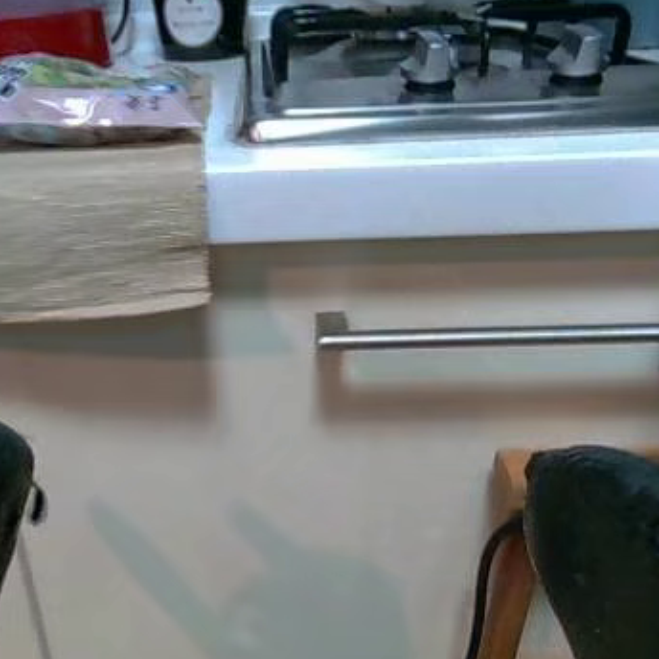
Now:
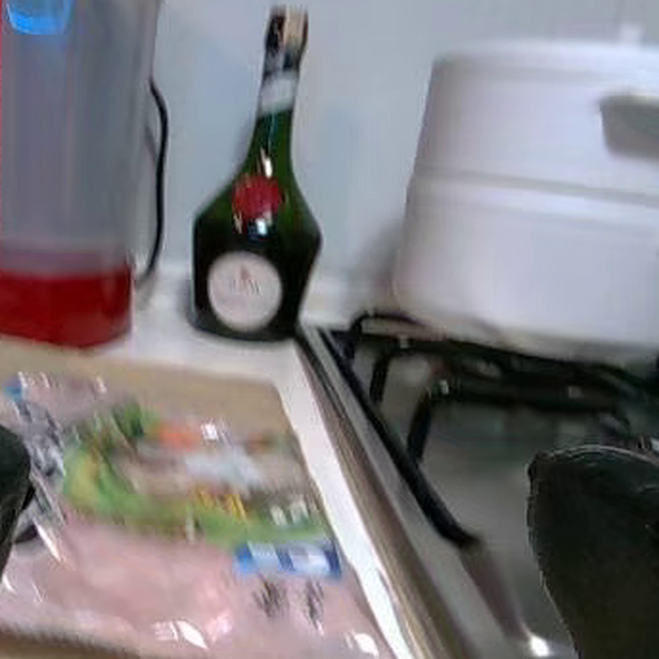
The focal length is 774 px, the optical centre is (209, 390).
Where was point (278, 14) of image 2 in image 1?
out of view
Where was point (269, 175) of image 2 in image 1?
out of view
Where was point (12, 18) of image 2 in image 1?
out of view
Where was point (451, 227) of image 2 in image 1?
out of view
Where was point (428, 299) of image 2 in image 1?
out of view
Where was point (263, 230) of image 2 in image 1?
out of view
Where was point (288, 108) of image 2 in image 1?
out of view
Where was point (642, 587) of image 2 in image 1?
on the gripper
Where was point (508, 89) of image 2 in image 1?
out of view
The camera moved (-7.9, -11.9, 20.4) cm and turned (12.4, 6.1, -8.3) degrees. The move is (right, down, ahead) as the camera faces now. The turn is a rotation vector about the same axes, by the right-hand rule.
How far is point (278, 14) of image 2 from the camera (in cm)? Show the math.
Same point in image 1: out of view, so can't triangulate
Depth ~ 53.4 cm
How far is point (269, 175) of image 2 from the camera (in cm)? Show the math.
Same point in image 1: out of view, so can't triangulate
Depth ~ 55.3 cm
